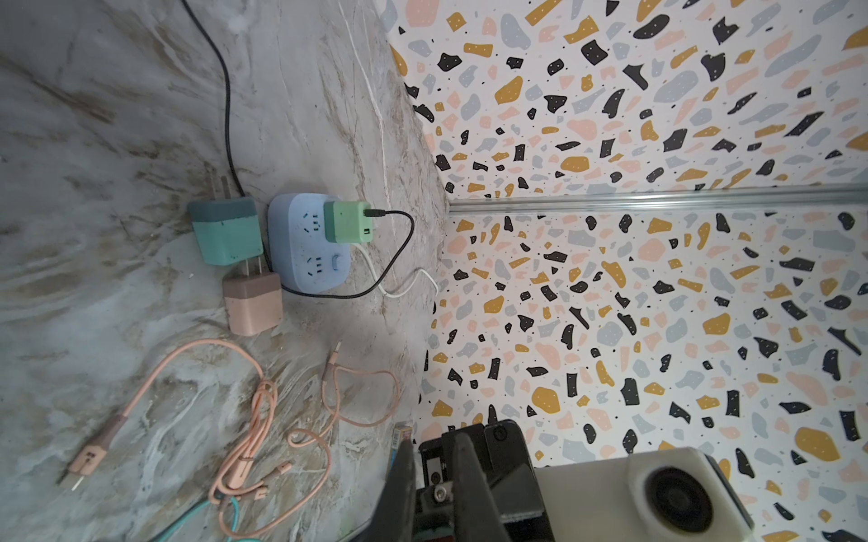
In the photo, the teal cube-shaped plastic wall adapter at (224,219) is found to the left of the gripper.
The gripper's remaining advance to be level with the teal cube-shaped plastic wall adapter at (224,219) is 0.16m.
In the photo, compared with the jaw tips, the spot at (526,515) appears lower.
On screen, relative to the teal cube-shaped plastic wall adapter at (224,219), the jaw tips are lower.
